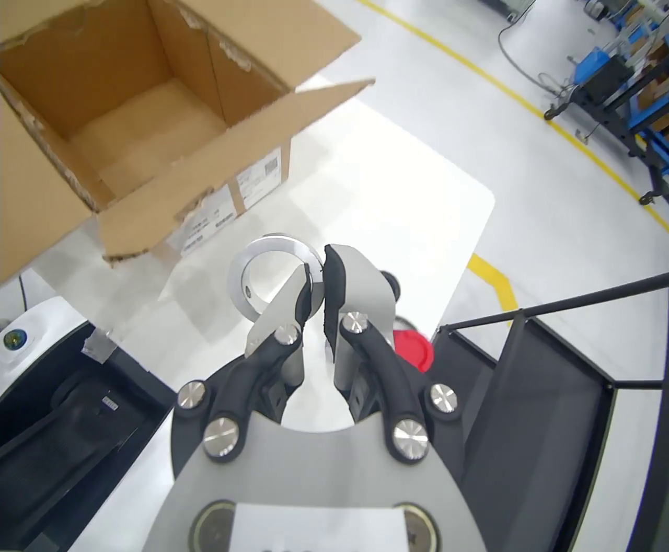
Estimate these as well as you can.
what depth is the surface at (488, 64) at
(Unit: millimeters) 1715
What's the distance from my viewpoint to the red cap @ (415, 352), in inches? 7.2
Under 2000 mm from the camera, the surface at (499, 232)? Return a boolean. True
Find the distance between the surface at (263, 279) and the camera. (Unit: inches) 14.6
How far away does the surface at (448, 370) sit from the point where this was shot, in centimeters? 98.0
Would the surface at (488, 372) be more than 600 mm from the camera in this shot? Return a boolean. True
